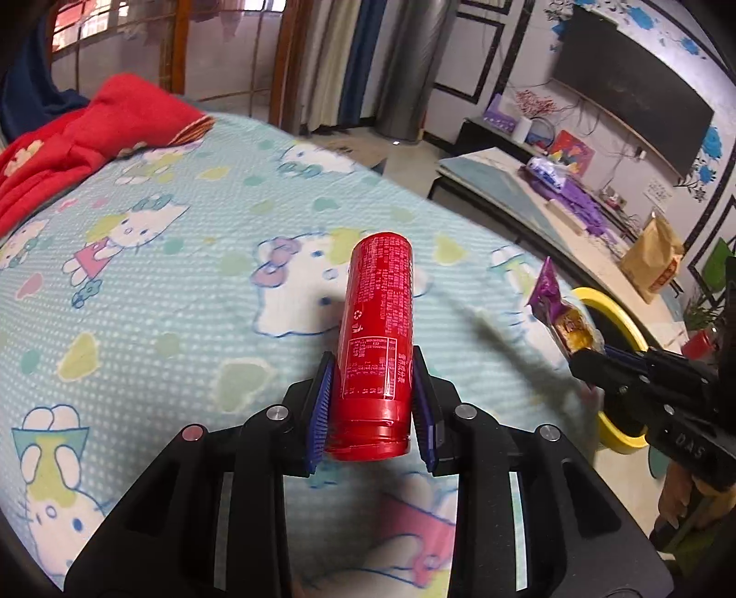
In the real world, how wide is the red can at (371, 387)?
Maybe 28 mm.
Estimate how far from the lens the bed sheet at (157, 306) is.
About 137 mm from the camera.
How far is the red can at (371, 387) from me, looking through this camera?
The depth is 91 mm.
